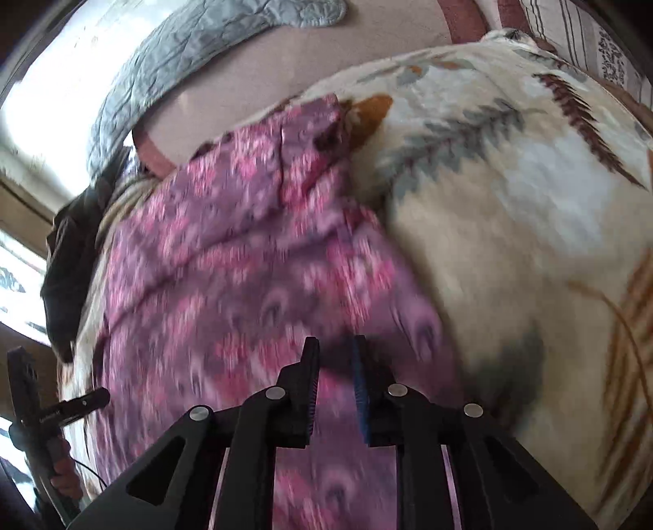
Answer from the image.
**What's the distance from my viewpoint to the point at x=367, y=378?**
8.6 centimeters

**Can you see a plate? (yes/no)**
No

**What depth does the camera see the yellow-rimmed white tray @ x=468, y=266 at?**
The camera can't see the yellow-rimmed white tray from here.

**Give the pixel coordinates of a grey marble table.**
I can't see the grey marble table here.

